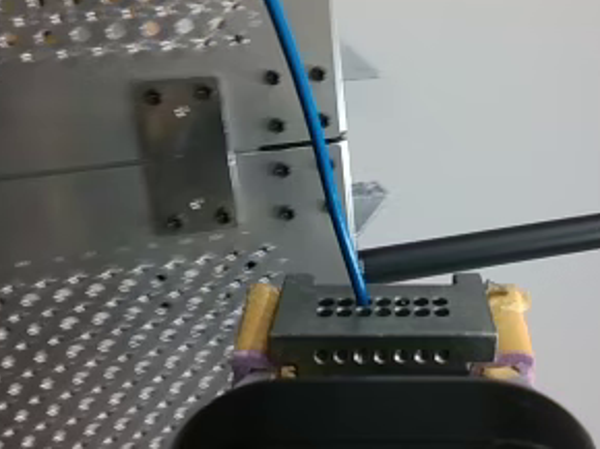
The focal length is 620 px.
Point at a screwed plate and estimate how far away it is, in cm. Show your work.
Position in the image: (185, 156)
Edges: (174, 79), (194, 231)
Apparent span = √((194 − 174)² + (231 − 79)²) = 153 px
Real span ≈ 9.7 cm
Distance = focal length × real span ÷ apparent span = 620 × 9.7 ÷ 153 = 39.3 cm
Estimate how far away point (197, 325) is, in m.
0.43
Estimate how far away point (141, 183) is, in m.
0.40
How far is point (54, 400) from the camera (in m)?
0.42
